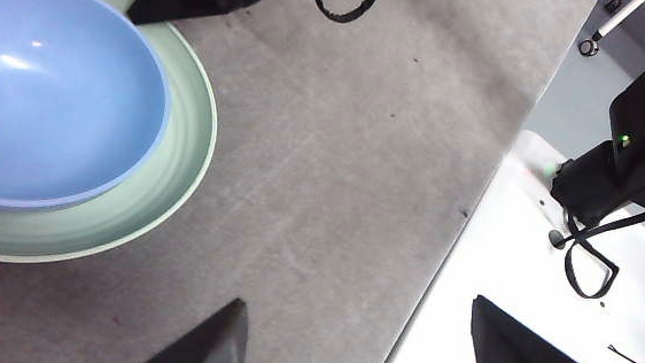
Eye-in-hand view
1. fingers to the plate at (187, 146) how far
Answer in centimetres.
Around 23.7 centimeters to the plate at (187, 146).
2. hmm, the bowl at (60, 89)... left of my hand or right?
Left, judging by the image.
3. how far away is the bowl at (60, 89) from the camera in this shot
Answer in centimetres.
31.0 centimeters.
